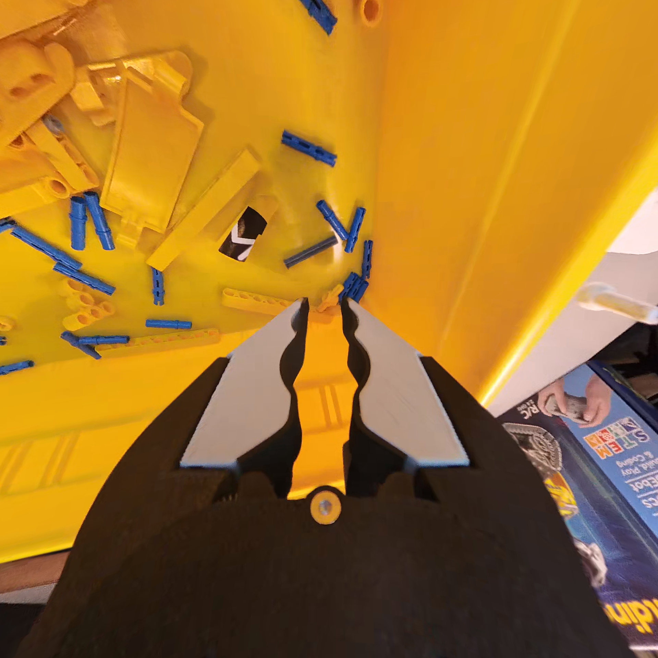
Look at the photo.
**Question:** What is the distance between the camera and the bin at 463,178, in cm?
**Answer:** 7.7

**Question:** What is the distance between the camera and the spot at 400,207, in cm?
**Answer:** 11.5

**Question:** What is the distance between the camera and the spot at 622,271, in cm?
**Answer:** 21.8

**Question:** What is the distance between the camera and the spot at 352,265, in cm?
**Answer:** 16.2

